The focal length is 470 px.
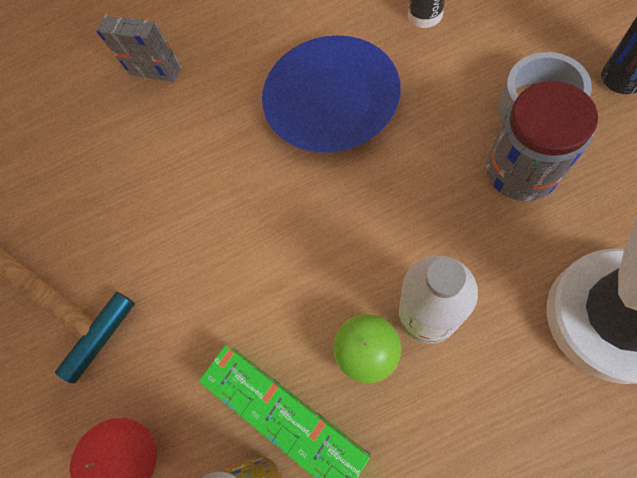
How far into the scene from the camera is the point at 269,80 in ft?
2.081

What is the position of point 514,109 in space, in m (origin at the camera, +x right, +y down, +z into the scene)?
(0.194, -0.128, 0.462)

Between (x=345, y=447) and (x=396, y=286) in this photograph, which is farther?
(x=396, y=286)

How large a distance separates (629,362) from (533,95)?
275 millimetres

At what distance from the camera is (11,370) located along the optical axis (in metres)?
0.567

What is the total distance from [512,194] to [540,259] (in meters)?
0.080

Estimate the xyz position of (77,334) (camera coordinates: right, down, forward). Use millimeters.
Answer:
(-282, 111, 547)

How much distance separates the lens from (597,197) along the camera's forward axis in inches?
21.32

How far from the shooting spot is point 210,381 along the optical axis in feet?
1.614

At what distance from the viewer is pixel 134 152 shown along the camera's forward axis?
0.650m

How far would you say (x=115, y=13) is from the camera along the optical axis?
0.745 metres

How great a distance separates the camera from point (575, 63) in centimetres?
55.0

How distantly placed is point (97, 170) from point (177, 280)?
0.210 metres

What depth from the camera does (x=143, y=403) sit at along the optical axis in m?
0.532

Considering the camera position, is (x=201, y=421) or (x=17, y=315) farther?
(x=17, y=315)

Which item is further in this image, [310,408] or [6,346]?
[6,346]

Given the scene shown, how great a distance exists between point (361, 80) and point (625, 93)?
0.325 meters
